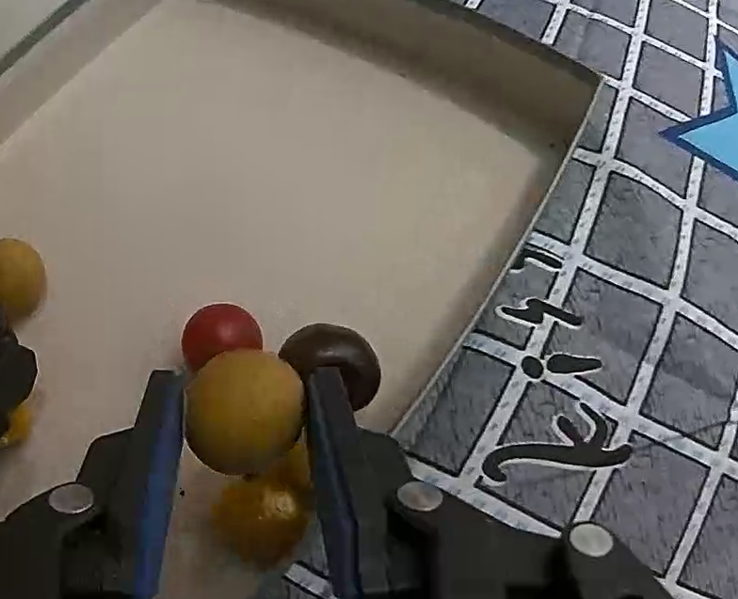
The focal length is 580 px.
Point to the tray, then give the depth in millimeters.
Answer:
[256,128], 209 millimeters

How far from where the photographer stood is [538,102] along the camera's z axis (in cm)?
19.7

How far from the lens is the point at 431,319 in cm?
18.0

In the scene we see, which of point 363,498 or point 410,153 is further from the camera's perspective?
point 410,153

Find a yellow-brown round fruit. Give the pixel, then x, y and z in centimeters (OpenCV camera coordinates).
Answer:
[244, 424], at (-2.3, 2.4, 10.8)

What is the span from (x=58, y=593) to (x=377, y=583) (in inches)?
1.62

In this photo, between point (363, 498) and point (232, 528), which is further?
point (232, 528)

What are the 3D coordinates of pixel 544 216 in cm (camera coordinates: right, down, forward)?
(6.2, -2.7, 19.4)

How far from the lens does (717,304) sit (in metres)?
0.180

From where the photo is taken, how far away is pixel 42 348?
174mm

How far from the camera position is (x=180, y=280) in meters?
0.185

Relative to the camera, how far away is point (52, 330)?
0.581 ft

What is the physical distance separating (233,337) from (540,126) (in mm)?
134

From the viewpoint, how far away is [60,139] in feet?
0.689

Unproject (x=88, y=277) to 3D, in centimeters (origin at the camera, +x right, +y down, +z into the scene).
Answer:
(-9.7, -0.7, 18.5)

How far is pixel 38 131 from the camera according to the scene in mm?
212

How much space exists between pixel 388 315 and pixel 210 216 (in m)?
0.071

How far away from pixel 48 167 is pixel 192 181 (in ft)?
0.216

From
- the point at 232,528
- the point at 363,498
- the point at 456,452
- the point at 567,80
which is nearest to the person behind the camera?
the point at 363,498
